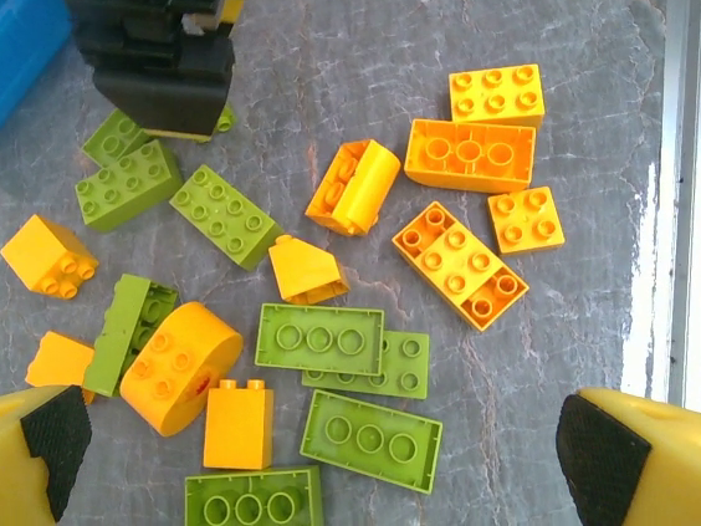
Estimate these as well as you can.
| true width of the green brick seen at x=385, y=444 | 3.2 cm |
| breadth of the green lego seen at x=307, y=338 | 3.1 cm |
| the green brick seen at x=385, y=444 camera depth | 23.3 cm |
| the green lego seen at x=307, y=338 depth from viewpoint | 24.6 cm |
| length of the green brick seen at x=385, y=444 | 6.4 cm |
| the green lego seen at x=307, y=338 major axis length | 6.3 cm |
